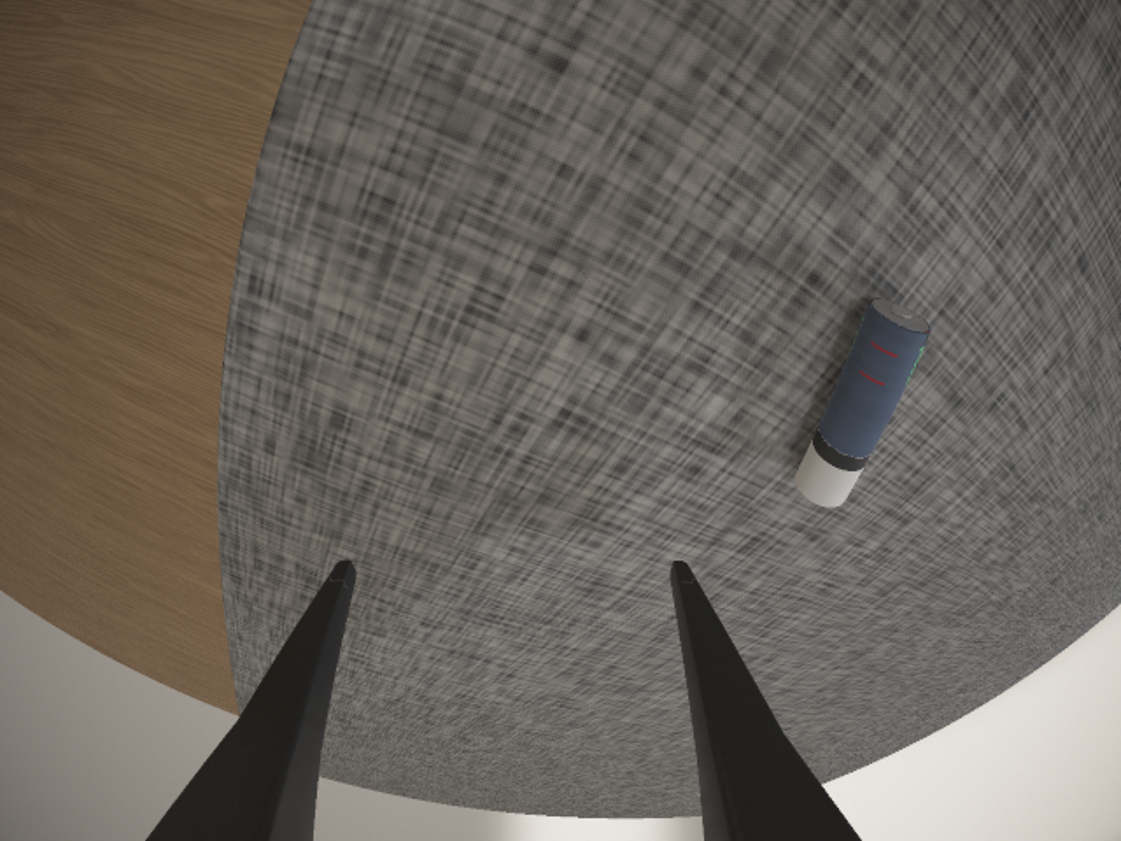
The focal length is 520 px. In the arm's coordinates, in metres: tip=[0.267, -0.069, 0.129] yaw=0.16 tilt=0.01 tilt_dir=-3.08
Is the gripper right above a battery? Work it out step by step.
Battery: pixel (862, 400)
Spot straight below the gripper: (521, 405)
Error right in the image ≈ 0.102 m
Error up in the image ≈ 0.016 m
Image right, in the arm's axes = (cos(yaw), sin(yaw)) = (cos(0.16), sin(0.16)) = (0.987, 0.159)
Image up, in the arm's axes = (-sin(yaw), cos(yaw)) = (-0.159, 0.987)
Move = error right × image right + error up × image up = 0.102 × (0.987, 0.159) + 0.016 × (-0.159, 0.987) = (0.098, 0.032) m
Target = tip + move = (0.267, -0.069) + (0.098, 0.032) = (0.365, -0.037) m
Length of the move = √(0.098² + 0.032²) = 0.103 m
Lined up (within 0.02 m)? 0.103 ≥ 0.02, so no
